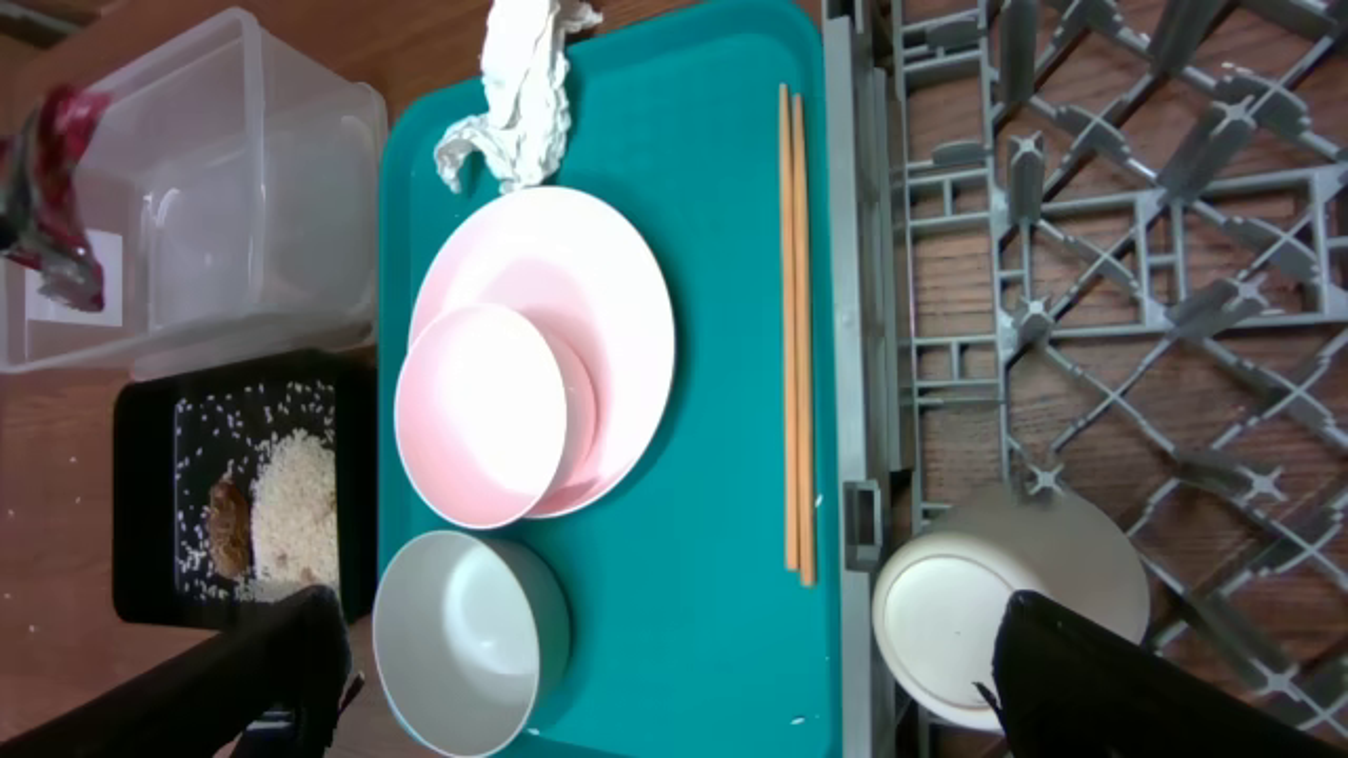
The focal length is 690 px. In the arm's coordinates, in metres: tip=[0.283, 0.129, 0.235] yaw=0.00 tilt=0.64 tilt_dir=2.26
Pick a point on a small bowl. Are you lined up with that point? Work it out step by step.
Small bowl: at (496, 411)
Going straight down, the gripper lands at: (858, 504)
Offset right in the picture ~ -0.234 m
Offset up in the picture ~ 0.029 m
Picture right, in the arm's axes = (cos(yaw), sin(yaw)) = (cos(0.00), sin(0.00)) = (1.000, 0.000)
Picture up, in the arm's axes = (-sin(yaw), cos(yaw)) = (0.000, 1.000)
Move = offset right * picture right + offset up * picture up = -0.234 * (1.000, 0.000) + 0.029 * (0.000, 1.000) = (-0.234, 0.029) m
New position = tip + move = (0.283, 0.129) + (-0.234, 0.029) = (0.049, 0.158) m
Distance to move = sqrt((-0.234)**2 + 0.029**2) = 0.236 m
Lined up (within 0.02 m)? 0.236 >= 0.02, so no
